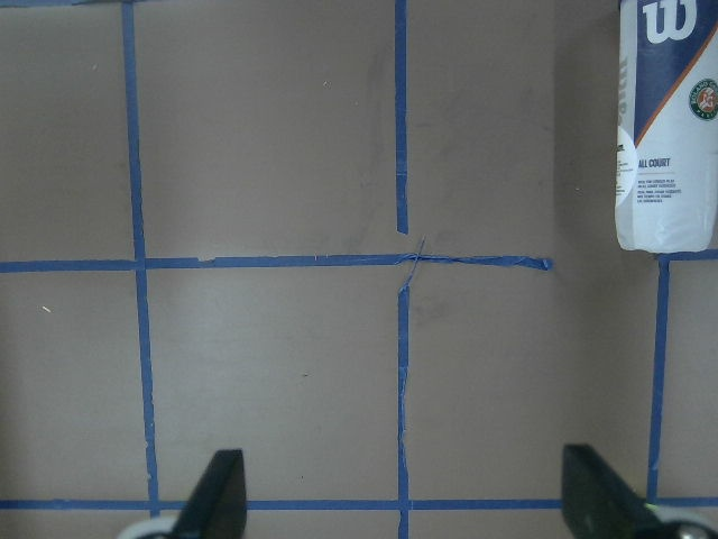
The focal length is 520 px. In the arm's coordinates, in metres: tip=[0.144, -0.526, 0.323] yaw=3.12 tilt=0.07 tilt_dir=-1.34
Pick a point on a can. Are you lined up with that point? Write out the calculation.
Can: at (666, 151)
Where the gripper would land: (383, 317)
Error right in the image ≈ 0.223 m
Error up in the image ≈ 0.136 m
Image right, in the arm's axes = (cos(yaw), sin(yaw)) = (cos(3.12), sin(3.12)) = (-1.000, 0.022)
Image up, in the arm's axes = (-sin(yaw), cos(yaw)) = (-0.022, -1.000)
Move = error right × image right + error up × image up = 0.223 × (-1.000, 0.022) + 0.136 × (-0.022, -1.000) = (-0.226, -0.131) m
New position = tip + move = (0.144, -0.526) + (-0.226, -0.131) = (-0.082, -0.657) m
Length of the move = √((-0.226)² + (-0.131)²) = 0.261 m
Lined up (within 0.02 m)? 0.261 ≥ 0.02, so no
